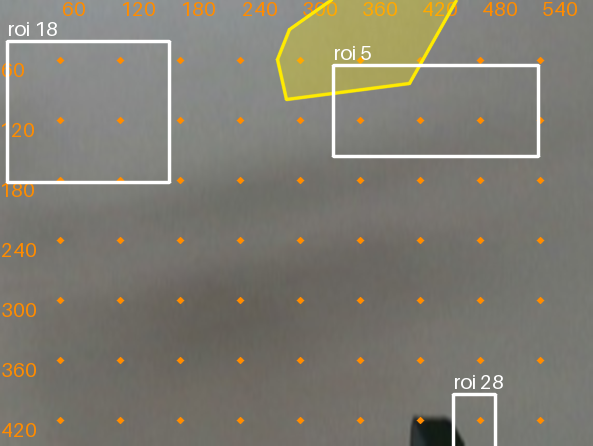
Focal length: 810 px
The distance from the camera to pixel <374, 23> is 51.0 cm.
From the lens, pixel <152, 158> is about 52.3 cm away.
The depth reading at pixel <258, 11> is 50.3 cm.
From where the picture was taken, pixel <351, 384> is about 57.3 cm away.
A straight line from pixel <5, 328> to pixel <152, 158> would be 15.7 cm long.
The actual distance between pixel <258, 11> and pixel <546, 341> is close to 29.6 cm.
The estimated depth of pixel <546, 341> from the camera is 57.4 cm.
